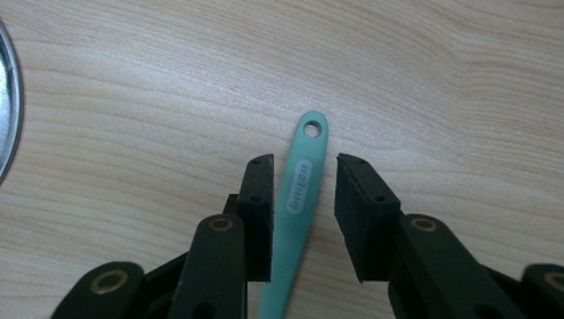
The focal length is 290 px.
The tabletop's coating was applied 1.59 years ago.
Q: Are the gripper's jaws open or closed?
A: The gripper's jaws are open.
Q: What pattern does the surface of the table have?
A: Wood grain
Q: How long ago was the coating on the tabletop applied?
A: 1.59 years ago
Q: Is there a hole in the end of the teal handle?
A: Yes, there is a round hole near its end.
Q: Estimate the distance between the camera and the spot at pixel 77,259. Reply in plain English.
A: The depth is 13.9 cm.
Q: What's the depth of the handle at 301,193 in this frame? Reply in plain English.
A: About 13.3 cm from the camera.
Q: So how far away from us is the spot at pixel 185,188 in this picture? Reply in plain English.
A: Estimated at 13.8 cm.
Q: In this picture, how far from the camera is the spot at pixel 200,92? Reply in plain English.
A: It's 13.8 cm away.
